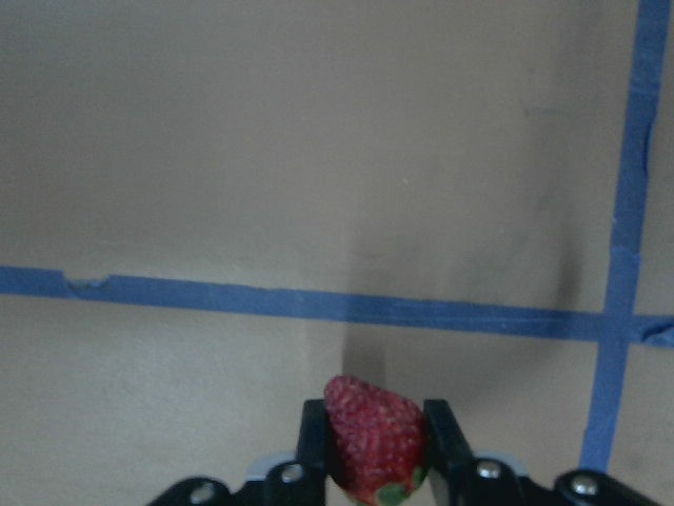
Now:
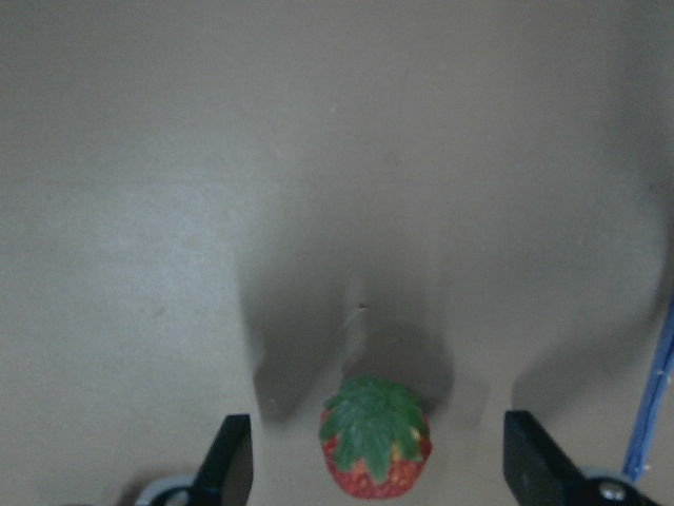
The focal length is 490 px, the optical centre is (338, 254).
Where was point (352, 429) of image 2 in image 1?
out of view
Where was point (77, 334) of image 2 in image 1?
out of view
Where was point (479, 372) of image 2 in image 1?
out of view
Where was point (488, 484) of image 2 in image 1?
out of view
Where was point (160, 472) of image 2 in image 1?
out of view
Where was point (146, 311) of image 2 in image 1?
out of view
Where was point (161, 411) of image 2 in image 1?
out of view
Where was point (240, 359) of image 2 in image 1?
out of view
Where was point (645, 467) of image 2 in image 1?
out of view
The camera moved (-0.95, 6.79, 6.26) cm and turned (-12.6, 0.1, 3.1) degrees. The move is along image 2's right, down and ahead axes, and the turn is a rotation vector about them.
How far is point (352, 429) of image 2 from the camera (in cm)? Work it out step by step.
Same point in image 1: out of view, so can't triangulate
Depth ≈ 13.1 cm
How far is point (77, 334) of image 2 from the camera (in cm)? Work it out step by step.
Same point in image 1: out of view, so can't triangulate
Depth ≈ 14.9 cm
